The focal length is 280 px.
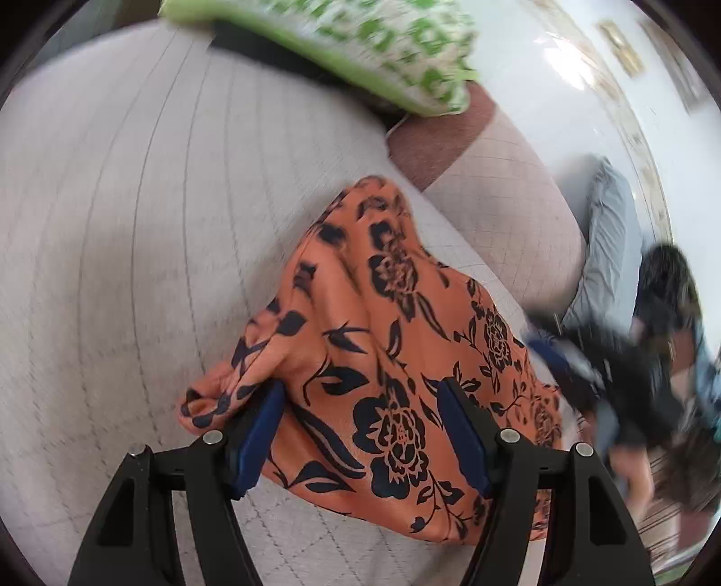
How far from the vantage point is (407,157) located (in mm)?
402

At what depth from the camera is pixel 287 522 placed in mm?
118

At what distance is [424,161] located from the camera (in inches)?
15.60

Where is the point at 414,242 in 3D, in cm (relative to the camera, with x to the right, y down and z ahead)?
(5.3, -6.5, 25.7)

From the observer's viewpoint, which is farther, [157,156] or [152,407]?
[157,156]

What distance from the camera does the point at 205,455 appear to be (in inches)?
2.48

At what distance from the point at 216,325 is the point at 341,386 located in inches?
3.12

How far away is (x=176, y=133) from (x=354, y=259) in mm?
193

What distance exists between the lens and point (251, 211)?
0.608 ft

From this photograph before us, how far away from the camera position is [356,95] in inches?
13.90

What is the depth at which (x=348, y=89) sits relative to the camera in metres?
0.34

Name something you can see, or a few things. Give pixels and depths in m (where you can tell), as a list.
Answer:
- grey cloth (609,252)
- pale quilted sofa seat (134,234): 0.123 m

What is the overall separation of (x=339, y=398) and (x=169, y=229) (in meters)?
0.14

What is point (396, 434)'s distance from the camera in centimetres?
13.5

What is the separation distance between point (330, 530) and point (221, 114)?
356mm

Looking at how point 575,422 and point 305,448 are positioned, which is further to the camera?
point 575,422

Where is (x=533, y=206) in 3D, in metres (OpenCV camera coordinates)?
(0.325, -0.191, 0.414)

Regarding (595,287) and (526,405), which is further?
(595,287)
